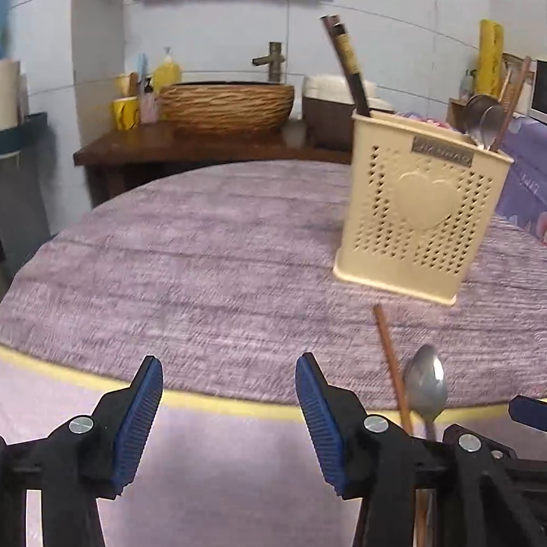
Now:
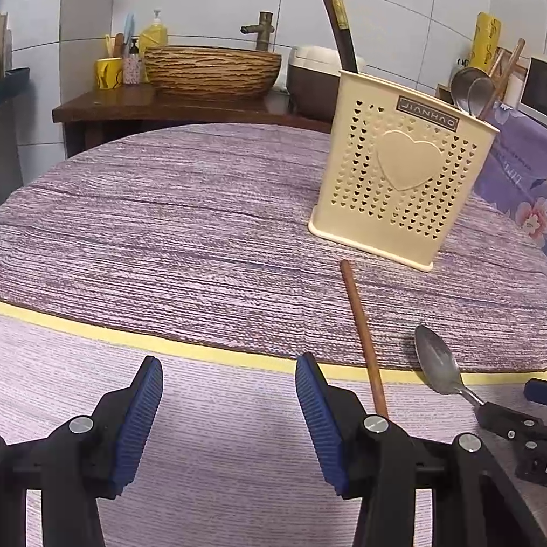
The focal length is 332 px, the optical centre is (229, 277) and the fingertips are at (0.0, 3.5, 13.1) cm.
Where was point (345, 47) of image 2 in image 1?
[357, 91]
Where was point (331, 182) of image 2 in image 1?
[352, 228]
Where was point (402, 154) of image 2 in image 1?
[421, 195]
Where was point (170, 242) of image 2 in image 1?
[200, 296]
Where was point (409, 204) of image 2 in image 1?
[430, 243]
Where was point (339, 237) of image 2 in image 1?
[363, 280]
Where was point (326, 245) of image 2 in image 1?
[351, 289]
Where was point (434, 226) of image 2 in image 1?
[455, 261]
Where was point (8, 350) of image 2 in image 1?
[49, 407]
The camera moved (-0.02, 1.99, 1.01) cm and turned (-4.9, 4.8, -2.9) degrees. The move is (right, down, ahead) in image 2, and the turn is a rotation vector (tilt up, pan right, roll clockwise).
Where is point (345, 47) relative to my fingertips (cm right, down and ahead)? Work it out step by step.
In image 1: (357, 91)
Lens distortion: too large to triangulate
Depth: about 19.6 cm
Right of the camera: about 8.8 cm
Down from the camera: about -17.5 cm
Offset = (right, down, depth) - fingertips = (8.8, -17.5, 19.6) - (0.0, 3.5, 13.1) = (8.8, -21.0, 6.5) cm
Would closing now pinch that exact spot? no
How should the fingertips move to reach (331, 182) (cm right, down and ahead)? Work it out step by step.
In image 1: (352, 228)
Lens distortion: too large to triangulate
Depth: about 27.0 cm
Right of the camera: about 8.8 cm
Down from the camera: about -8.2 cm
Offset = (right, down, depth) - fingertips = (8.8, -8.2, 27.0) - (0.0, 3.5, 13.1) = (8.8, -11.7, 13.9) cm
Would closing now pinch that exact spot? no
